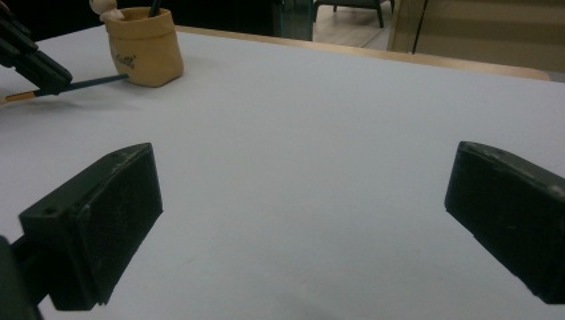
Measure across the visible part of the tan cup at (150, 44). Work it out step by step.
Physical size: about 7.7 cm
Edges: (112, 54), (176, 39)
Apparent size = sqrt((176 - 112)^2 + (54 - 39)^2) = 66 px
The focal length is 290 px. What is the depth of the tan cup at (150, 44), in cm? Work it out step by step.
Distance = focal length * physical size / apparent size = 290 * 7.7 / 66 = 33.8 cm
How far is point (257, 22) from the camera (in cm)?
153.4
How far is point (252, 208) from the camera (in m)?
0.20
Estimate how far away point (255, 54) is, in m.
0.44
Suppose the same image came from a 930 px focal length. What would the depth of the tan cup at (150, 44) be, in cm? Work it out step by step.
Distance = focal length * physical size / apparent size = 930 * 7.7 / 66 = 108.5 cm
